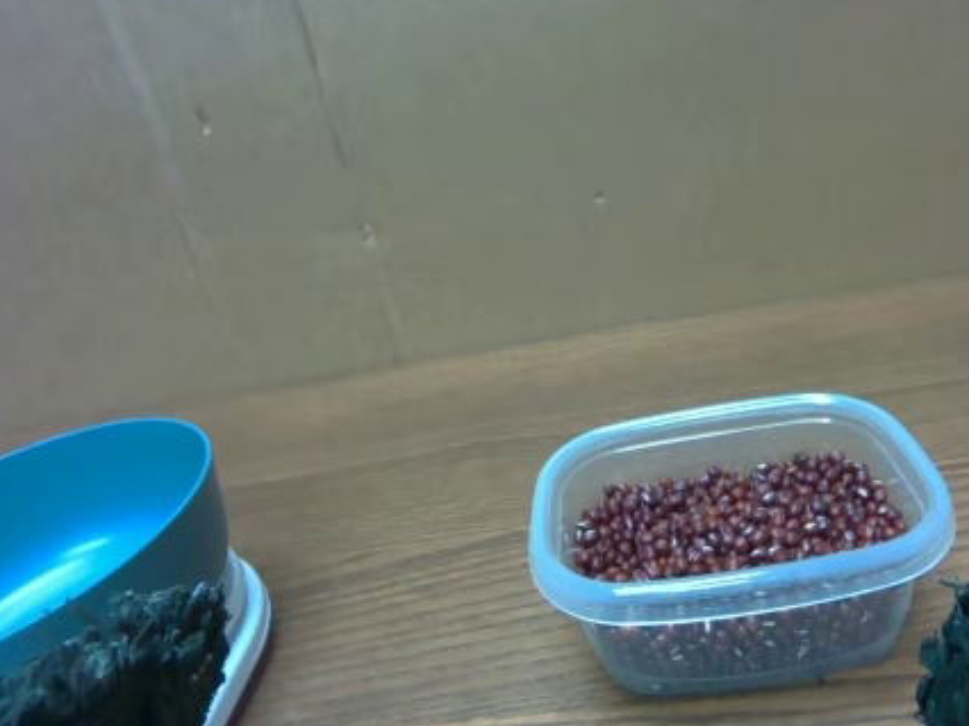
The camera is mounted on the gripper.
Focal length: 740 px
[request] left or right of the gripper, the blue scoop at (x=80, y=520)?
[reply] left
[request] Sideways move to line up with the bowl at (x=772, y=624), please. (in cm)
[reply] right by 6.5
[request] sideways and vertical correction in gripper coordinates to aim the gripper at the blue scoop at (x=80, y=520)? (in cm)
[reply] left by 26.7, then down by 16.6
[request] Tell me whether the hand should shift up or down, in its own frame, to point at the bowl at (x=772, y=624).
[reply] down
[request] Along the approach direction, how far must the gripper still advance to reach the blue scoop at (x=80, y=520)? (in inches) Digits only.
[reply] 9.4
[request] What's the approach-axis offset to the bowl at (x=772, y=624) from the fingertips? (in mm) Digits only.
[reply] 129
